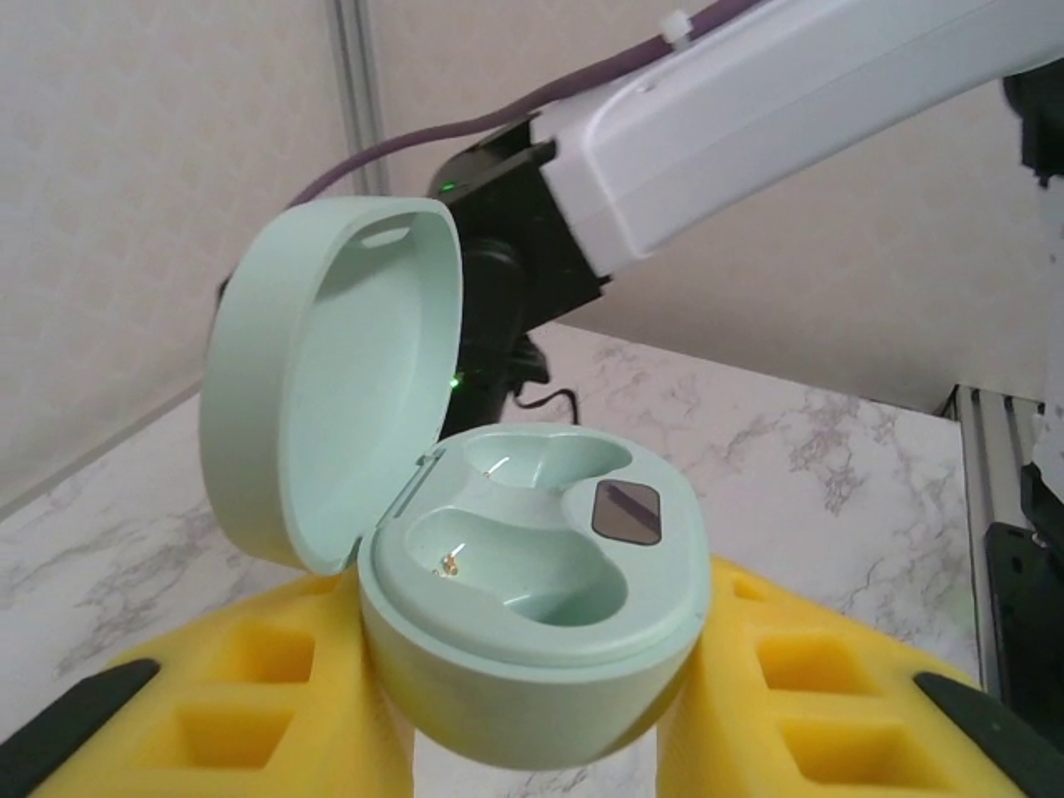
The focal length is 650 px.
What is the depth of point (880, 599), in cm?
46.1
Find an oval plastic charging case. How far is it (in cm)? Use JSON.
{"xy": [529, 556], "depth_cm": 7.5}
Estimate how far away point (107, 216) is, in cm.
56.4
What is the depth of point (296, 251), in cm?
5.7
